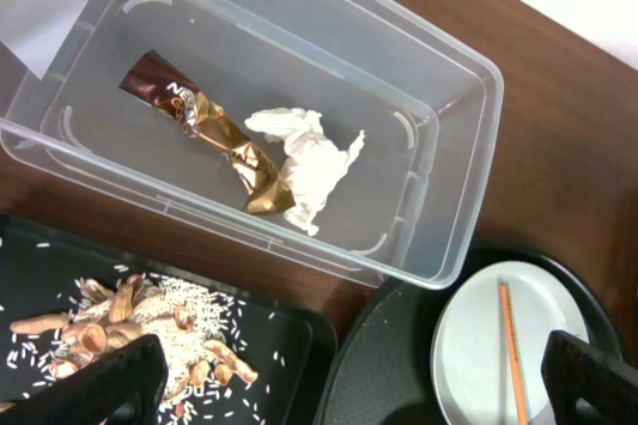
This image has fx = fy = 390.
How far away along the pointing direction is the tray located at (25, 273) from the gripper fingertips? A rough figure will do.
150 mm
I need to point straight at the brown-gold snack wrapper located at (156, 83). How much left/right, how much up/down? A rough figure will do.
left by 143 mm; up by 36 mm
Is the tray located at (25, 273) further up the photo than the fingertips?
yes
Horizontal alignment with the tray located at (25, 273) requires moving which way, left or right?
left
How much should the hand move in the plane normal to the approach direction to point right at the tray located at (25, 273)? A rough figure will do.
left by 229 mm; down by 80 mm
